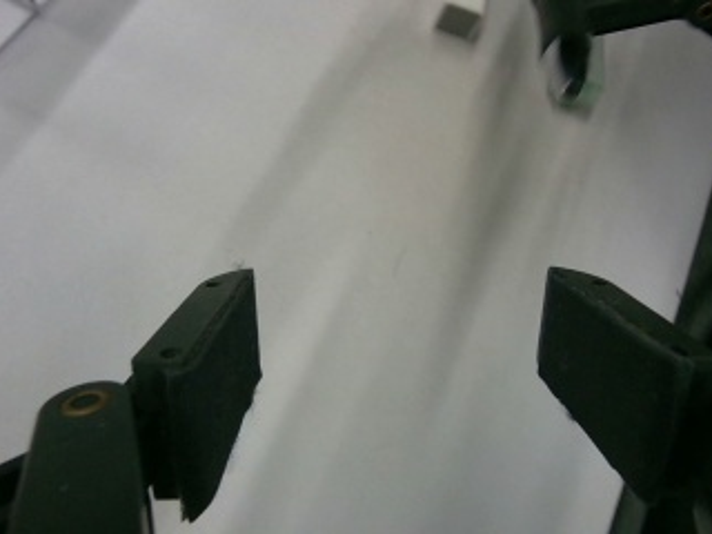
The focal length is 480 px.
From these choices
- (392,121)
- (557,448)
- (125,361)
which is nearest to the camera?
(125,361)

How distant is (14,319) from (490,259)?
186 mm

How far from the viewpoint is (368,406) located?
187 millimetres

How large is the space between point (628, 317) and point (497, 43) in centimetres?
20.4

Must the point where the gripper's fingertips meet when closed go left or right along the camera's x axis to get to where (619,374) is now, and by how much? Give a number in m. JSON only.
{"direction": "right", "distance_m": 0.032}

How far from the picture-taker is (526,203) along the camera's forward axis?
8.74 inches

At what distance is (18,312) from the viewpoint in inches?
6.78

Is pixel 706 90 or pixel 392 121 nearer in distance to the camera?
pixel 392 121

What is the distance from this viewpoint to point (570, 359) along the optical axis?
0.299ft

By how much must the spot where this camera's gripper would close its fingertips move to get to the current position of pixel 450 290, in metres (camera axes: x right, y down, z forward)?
(0.029, 0.002, 0.092)

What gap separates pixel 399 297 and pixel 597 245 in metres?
0.10

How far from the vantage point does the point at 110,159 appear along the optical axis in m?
0.19

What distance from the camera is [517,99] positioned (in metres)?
0.23

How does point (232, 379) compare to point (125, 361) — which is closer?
point (232, 379)

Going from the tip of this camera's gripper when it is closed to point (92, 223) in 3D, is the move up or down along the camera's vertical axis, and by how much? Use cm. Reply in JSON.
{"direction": "up", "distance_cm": 2.4}

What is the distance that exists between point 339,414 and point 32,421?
4.17 inches

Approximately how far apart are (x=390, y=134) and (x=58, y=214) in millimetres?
138

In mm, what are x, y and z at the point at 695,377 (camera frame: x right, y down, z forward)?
(47, 15, 65)

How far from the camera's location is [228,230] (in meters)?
0.19

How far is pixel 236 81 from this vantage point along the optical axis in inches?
8.23

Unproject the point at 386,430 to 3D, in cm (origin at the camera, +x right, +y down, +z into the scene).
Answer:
(1.2, 6.3, 18.6)

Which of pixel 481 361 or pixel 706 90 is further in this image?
pixel 706 90

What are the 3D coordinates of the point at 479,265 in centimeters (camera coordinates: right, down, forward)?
(5.4, 0.0, 21.0)

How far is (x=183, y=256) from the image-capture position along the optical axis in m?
0.19

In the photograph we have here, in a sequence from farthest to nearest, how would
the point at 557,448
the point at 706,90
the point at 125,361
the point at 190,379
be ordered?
the point at 706,90
the point at 557,448
the point at 125,361
the point at 190,379

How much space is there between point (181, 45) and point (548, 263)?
7.39 inches

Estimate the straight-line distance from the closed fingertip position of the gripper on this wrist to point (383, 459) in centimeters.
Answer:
9.6
